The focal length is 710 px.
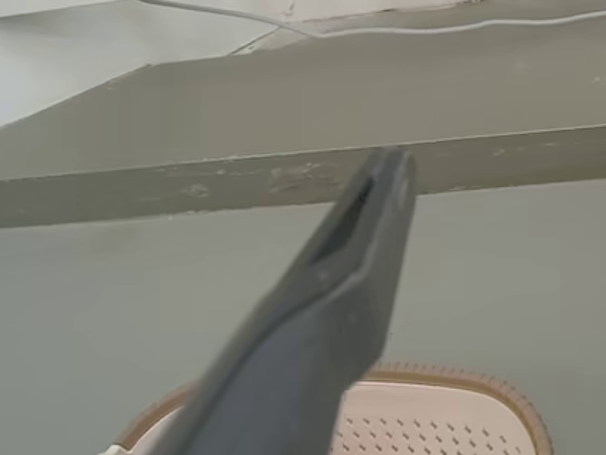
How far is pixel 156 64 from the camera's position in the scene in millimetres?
1099

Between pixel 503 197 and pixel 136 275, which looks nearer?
pixel 503 197

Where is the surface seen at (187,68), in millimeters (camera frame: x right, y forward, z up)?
(-158, 1064, 225)

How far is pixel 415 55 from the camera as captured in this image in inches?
35.28

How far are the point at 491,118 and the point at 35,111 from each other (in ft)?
2.134

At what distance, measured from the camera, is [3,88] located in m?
1.059

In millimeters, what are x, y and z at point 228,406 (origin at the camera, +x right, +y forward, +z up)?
(-6, 75, -17)

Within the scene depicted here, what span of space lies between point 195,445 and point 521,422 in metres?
0.385

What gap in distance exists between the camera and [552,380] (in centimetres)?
57.7

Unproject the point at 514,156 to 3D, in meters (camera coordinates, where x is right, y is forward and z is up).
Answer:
(0.218, 0.728, 0.071)

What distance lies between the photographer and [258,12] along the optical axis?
1.087m

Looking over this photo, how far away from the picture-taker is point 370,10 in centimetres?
107.4

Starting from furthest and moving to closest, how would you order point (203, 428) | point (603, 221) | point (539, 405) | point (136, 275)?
point (136, 275) → point (603, 221) → point (539, 405) → point (203, 428)

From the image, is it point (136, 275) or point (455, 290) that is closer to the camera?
point (455, 290)

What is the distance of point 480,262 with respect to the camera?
69.8 centimetres

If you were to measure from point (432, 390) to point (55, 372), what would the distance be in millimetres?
465

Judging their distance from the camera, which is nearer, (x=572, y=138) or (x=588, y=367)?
(x=588, y=367)

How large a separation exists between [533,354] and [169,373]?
34.3 cm

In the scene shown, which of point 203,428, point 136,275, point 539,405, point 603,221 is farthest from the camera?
point 136,275

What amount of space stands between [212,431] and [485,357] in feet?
1.899

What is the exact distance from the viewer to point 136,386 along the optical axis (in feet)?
2.474

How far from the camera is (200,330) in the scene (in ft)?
2.542

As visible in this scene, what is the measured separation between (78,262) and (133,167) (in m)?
0.124
